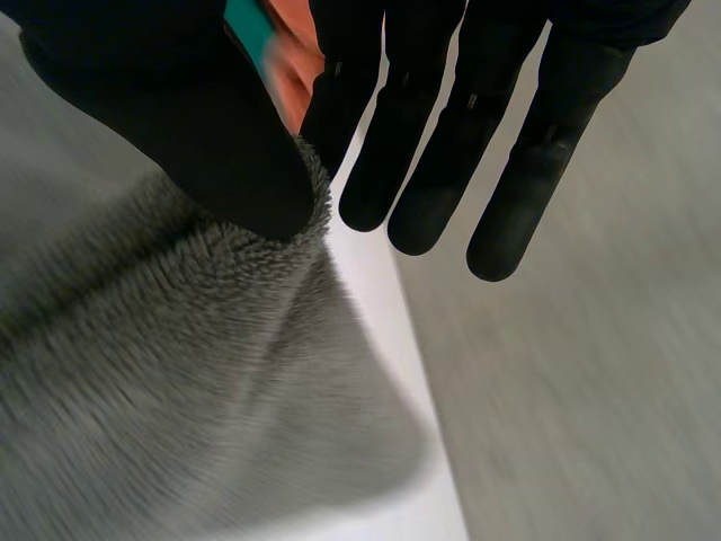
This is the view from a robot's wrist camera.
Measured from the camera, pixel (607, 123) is 62.9 cm away.
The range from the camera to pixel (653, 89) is 61.1 cm.
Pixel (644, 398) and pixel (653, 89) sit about 41.9 cm from each other.
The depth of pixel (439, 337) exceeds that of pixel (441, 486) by 10.2 cm.
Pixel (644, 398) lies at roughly 54.5 cm from the camera.
